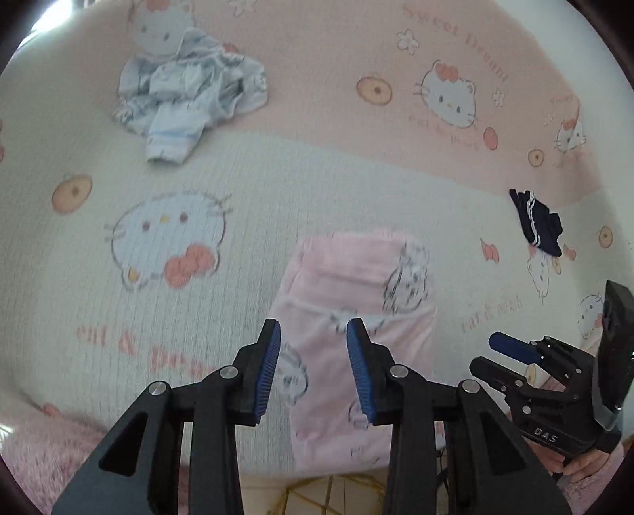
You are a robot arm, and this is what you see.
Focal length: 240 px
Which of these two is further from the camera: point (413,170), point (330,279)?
Point (413,170).

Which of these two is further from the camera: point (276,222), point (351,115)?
Point (351,115).

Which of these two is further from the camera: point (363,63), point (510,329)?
Point (363,63).

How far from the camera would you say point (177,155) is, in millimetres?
224 millimeters.

